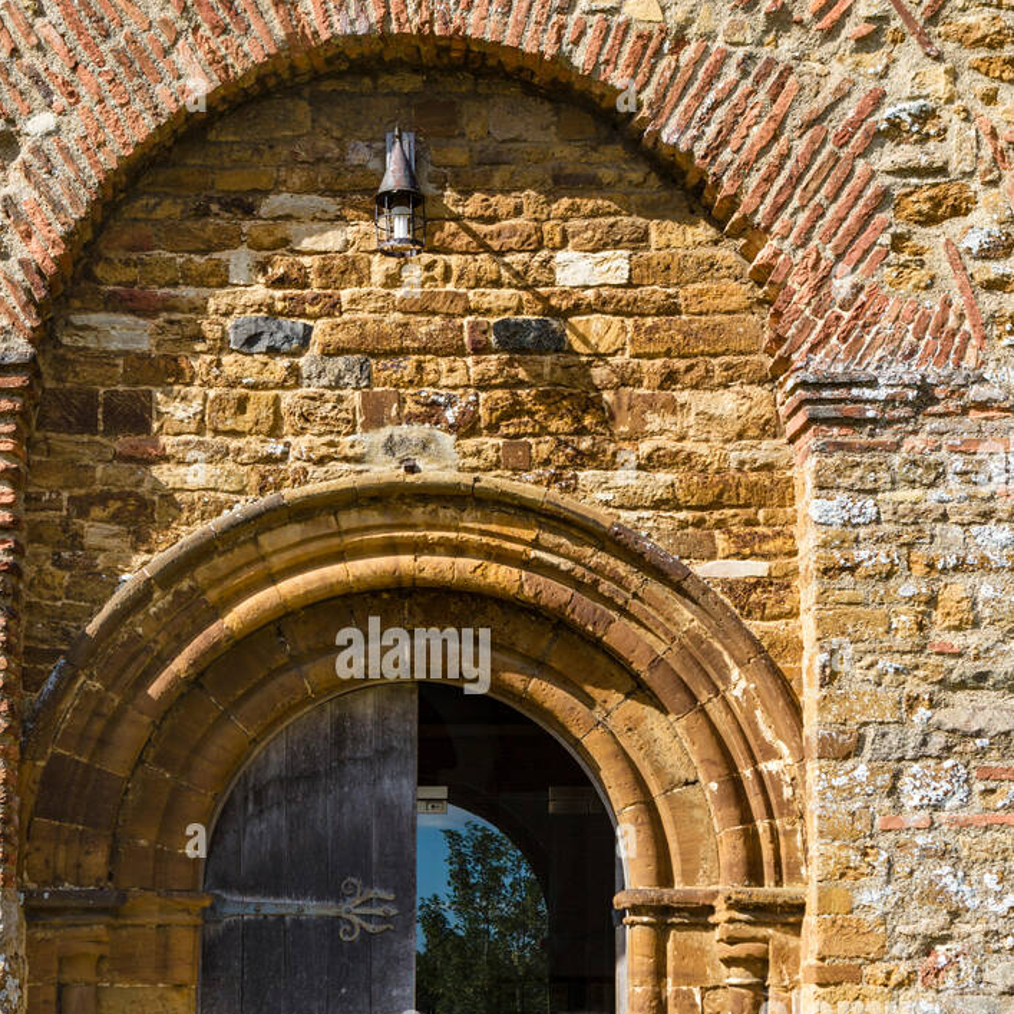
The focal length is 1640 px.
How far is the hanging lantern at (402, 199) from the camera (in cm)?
492.6
